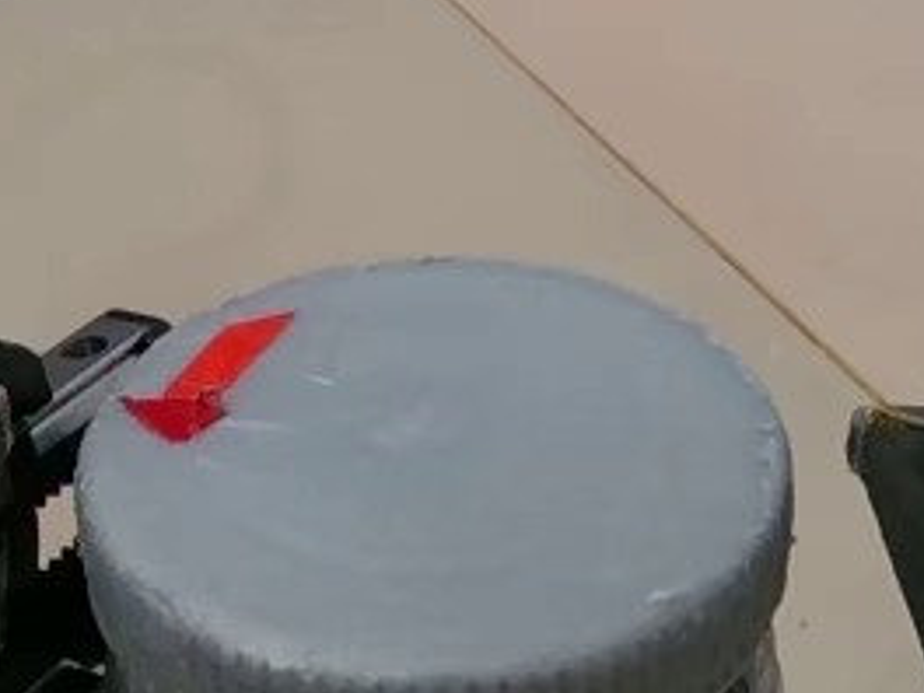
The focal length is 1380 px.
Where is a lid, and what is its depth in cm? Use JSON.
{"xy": [435, 460], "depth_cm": 9.5}
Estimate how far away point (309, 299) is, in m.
0.11
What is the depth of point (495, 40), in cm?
51.0
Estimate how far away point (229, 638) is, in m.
0.08
